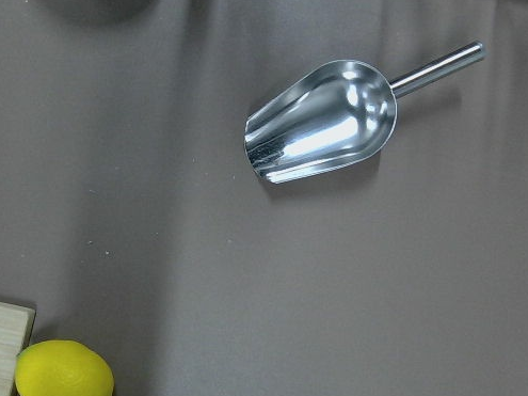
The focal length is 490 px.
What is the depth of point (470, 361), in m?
0.50
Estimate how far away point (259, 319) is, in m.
0.49
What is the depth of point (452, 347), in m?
0.50
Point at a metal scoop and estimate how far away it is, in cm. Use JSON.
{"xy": [334, 119], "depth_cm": 47.9}
